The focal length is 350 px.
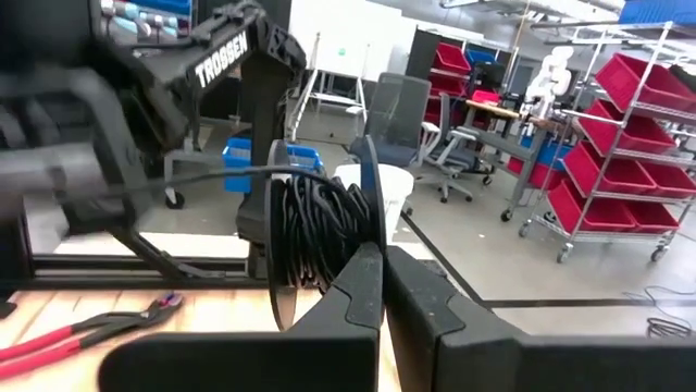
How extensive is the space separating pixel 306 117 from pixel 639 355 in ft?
17.448

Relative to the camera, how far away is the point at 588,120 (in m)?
2.708

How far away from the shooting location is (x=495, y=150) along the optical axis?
4.200 m

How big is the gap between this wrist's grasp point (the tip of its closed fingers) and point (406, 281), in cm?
3.0

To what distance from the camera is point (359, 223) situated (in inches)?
4.61

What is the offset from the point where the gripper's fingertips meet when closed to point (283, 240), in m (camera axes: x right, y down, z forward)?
(-0.033, -0.004, 0.010)

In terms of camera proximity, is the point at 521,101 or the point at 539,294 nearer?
the point at 539,294

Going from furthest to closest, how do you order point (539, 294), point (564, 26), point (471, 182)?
point (564, 26) > point (471, 182) > point (539, 294)

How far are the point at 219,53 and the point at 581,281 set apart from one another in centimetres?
296.1

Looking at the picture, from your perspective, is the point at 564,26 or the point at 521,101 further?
the point at 564,26

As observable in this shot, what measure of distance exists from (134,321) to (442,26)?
5920 mm

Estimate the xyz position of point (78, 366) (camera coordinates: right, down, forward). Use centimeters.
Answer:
(-33.3, 20.6, 42.8)

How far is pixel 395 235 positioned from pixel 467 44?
368.9 centimetres

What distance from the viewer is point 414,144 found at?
2.994 meters

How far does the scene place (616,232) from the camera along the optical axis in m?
2.877

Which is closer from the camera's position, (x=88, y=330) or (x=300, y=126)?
(x=88, y=330)

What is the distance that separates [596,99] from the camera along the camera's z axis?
2712 mm

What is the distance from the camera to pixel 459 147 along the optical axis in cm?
380.8

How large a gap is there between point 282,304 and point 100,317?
51.4cm

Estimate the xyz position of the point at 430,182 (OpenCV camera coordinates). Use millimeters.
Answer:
(886, -171, 3881)

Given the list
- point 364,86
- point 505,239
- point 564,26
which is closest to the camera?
point 505,239

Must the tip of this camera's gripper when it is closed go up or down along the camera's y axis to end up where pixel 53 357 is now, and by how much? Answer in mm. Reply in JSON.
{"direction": "down", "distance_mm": 176}

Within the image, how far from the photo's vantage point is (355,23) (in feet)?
15.228

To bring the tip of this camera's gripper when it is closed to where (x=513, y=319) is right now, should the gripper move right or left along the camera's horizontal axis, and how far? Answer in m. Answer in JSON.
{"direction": "right", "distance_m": 0.924}

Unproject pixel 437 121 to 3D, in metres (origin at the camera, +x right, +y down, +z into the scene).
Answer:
(0.957, -0.831, 3.824)

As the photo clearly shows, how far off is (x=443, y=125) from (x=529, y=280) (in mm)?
1762

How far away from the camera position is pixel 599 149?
2599 millimetres
